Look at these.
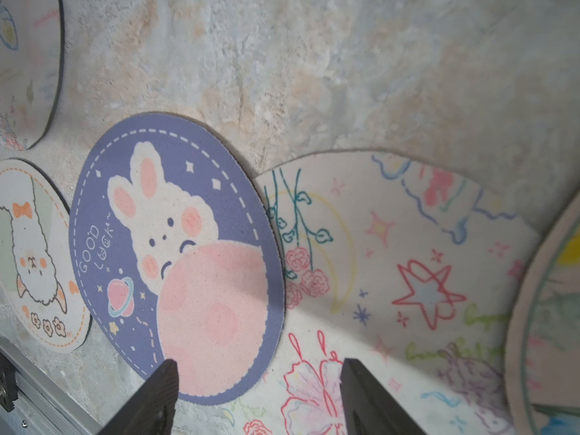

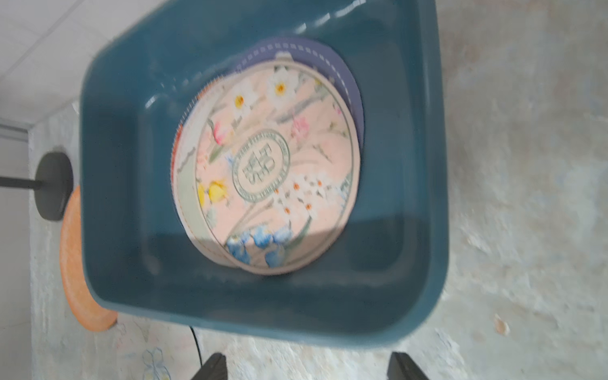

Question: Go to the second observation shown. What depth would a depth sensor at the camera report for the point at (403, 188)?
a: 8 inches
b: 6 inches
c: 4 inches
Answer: a

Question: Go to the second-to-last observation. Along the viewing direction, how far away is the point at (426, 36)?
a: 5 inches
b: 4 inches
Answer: b

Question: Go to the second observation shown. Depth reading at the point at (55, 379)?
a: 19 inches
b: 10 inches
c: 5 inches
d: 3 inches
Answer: a

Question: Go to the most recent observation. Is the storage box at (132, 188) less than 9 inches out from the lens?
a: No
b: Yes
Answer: a

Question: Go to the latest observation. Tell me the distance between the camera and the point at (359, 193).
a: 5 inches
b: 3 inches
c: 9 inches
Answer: c

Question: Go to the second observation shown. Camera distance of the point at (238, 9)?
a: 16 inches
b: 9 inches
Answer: b

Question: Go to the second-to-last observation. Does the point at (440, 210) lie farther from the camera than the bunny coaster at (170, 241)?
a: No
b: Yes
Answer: a

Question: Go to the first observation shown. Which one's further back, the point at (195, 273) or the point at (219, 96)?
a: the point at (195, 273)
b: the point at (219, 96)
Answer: a

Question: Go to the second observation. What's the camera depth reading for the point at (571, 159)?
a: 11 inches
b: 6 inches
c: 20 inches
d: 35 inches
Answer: b

